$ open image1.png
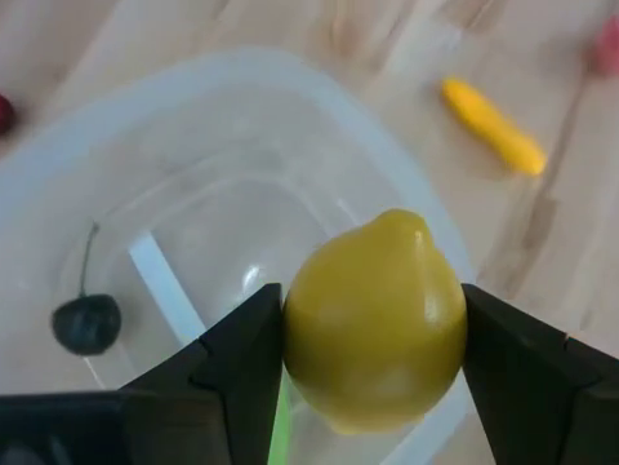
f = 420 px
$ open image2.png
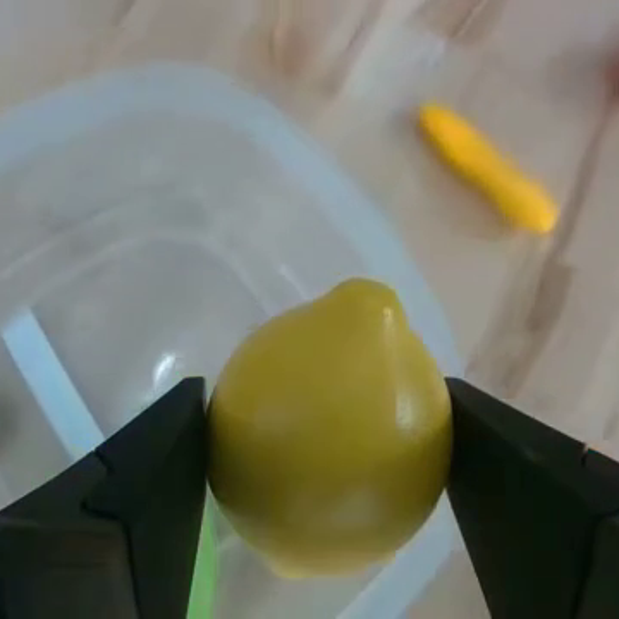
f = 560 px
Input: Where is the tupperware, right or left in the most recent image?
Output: left
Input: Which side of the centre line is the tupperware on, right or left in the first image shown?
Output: left
